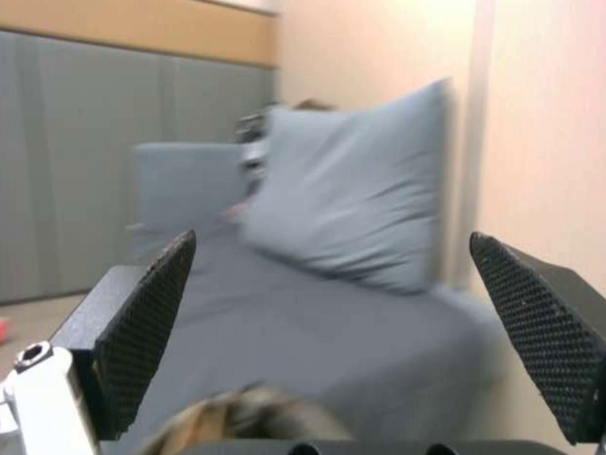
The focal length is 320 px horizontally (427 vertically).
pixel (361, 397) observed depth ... 39.0 cm
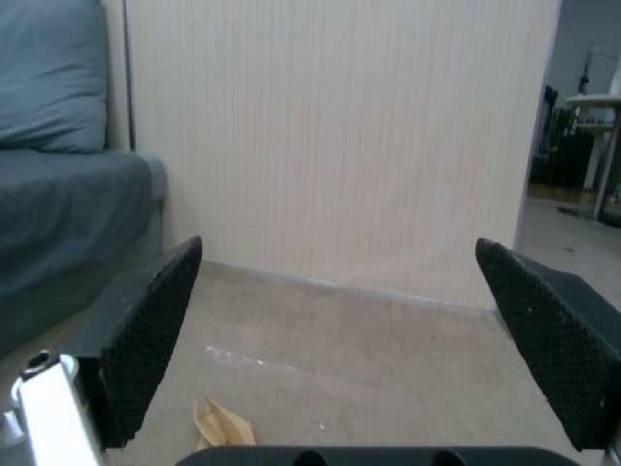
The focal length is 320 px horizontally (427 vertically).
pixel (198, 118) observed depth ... 111.4 cm
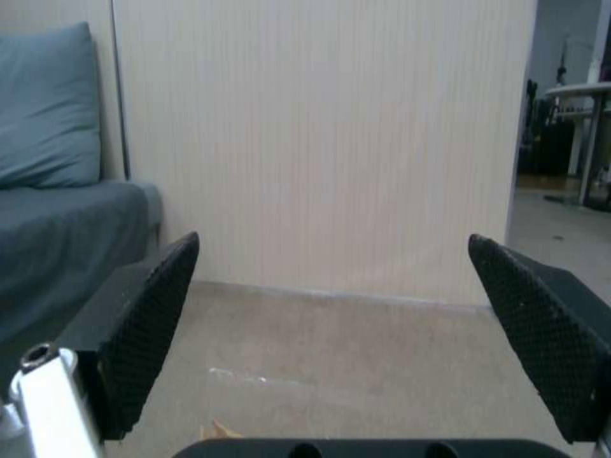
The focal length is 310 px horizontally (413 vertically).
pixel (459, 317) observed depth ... 106.6 cm
